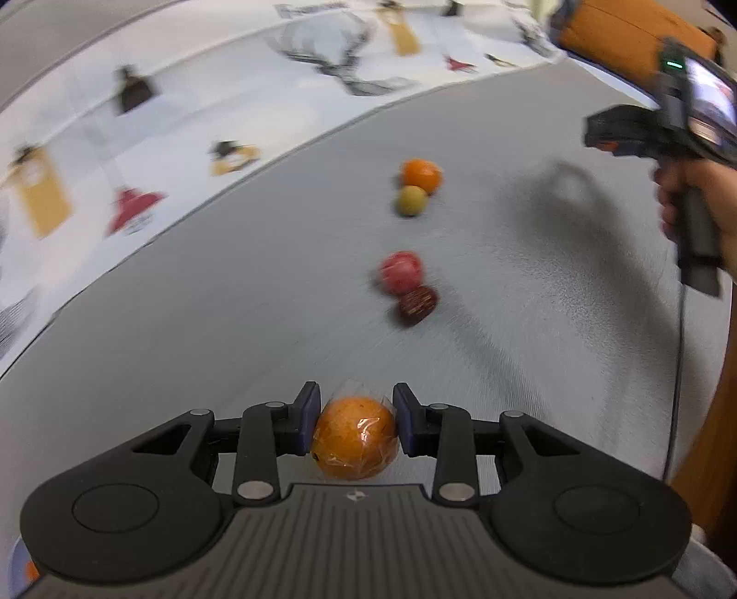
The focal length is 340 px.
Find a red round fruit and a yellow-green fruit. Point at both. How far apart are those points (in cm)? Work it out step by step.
Red round fruit: pixel (400, 273), depth ≈ 23.1 cm
Yellow-green fruit: pixel (413, 198), depth ≈ 28.6 cm
Gap across the image ≈ 7.4 cm
Depth gap = 28.6 − 23.1 = 5.5 cm
Straight-line distance = √(gap across the image² + depth gap²) = √(7.4² + 5.5²) = 9.2 cm
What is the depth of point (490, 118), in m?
0.395
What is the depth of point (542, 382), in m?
0.191
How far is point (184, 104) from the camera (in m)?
0.343
